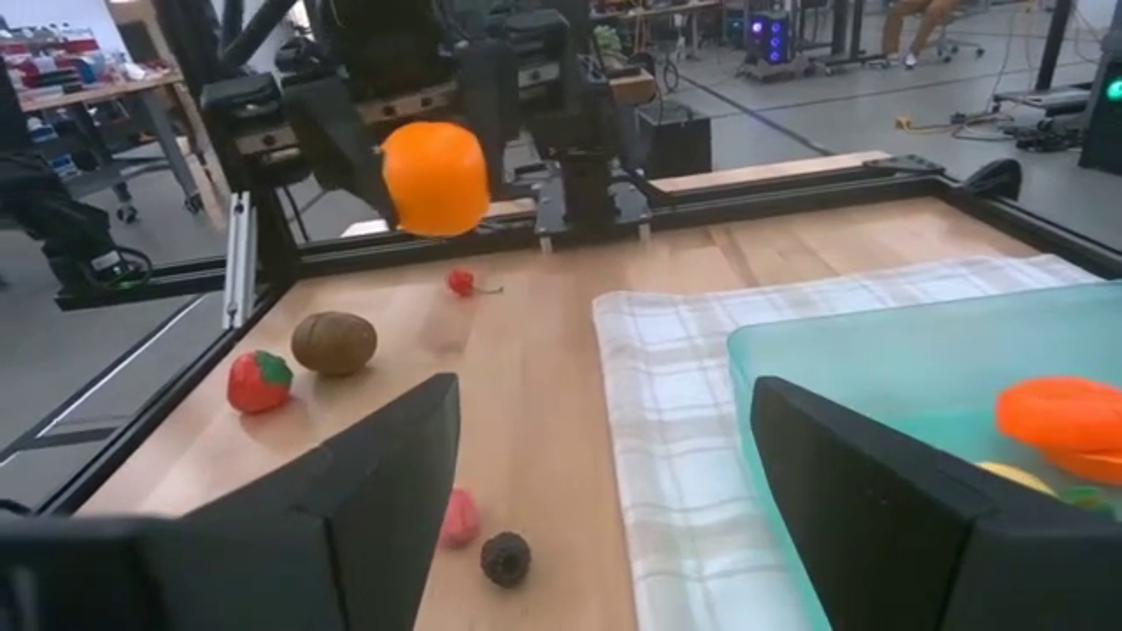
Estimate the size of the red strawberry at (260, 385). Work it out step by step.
Real span ≈ 4.5 cm
Opposite edges: (260, 351), (260, 412)
Apparent span = 412 − 351 = 61 px
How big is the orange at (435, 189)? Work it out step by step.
Real span ≈ 5.2 cm
Opposite edges: (435, 121), (435, 235)
Apparent span = 235 − 121 = 114 px
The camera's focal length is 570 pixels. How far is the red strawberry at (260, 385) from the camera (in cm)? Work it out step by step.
Distance from the camera = focal length × real span / apparent span = 570 × 4.5 / 61 = 42.0 cm
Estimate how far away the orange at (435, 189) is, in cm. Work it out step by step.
Distance from the camera = focal length × real span / apparent span = 570 × 5.2 / 114 = 26.0 cm
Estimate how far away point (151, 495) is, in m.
0.36
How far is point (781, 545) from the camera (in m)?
0.26
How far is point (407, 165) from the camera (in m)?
0.25
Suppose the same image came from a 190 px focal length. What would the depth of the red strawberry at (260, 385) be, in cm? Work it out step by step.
Distance from the camera = focal length × real span / apparent span = 190 × 4.5 / 61 = 14.0 cm
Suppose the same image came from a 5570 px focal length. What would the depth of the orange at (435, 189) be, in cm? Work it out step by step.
Distance from the camera = focal length × real span / apparent span = 5570 × 5.2 / 114 = 254.1 cm
